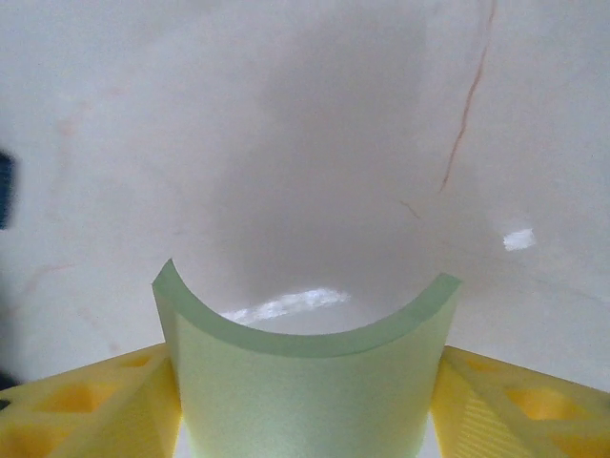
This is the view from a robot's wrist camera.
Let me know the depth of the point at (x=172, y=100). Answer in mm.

It's about 93 mm away.

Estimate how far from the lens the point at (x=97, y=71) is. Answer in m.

Its depth is about 0.092 m.

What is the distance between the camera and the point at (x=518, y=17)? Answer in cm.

I'd say 7.7 cm.

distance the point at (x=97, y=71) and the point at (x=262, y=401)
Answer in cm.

8.6 cm or so.

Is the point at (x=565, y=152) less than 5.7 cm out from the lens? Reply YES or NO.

NO

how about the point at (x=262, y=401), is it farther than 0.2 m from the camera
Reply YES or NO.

NO

